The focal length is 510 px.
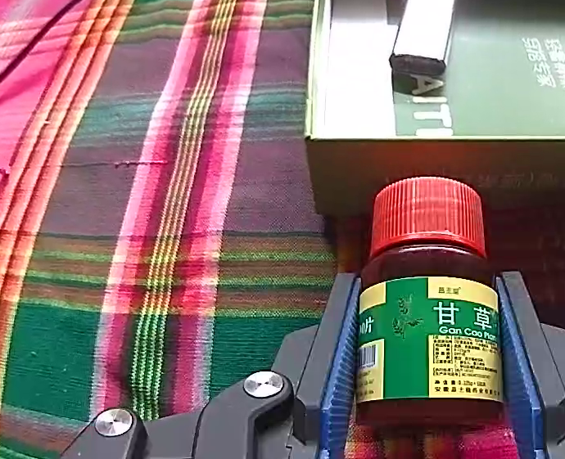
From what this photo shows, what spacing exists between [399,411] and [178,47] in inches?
7.25

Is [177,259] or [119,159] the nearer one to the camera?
[177,259]

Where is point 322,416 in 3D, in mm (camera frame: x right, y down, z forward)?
(5, 30, 78)

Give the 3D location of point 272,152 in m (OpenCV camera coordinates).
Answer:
(-0.004, -0.027, 0.177)

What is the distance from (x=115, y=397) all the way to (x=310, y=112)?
101 mm

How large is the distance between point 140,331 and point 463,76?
0.149 m

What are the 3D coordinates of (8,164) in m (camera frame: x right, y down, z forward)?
(-0.122, -0.023, 0.196)

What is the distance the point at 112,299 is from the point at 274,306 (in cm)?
5.4

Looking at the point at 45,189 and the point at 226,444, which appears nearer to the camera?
the point at 226,444

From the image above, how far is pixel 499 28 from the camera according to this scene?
0.631 feet

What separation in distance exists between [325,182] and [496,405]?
0.256 feet

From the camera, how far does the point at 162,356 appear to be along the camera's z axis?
14.5cm

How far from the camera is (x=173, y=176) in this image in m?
0.179

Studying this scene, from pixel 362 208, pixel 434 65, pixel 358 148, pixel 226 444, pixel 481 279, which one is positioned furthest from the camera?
pixel 434 65

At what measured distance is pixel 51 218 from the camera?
0.178 metres

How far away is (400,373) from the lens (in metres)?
0.091

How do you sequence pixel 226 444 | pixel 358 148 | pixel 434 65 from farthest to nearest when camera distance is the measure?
1. pixel 434 65
2. pixel 358 148
3. pixel 226 444

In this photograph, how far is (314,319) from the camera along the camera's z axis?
0.144 meters

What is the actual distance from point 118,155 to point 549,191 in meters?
0.154

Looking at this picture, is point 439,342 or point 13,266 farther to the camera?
point 13,266

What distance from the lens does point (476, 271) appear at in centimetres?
9.9

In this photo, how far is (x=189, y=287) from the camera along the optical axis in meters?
0.155

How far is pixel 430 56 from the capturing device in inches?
6.84
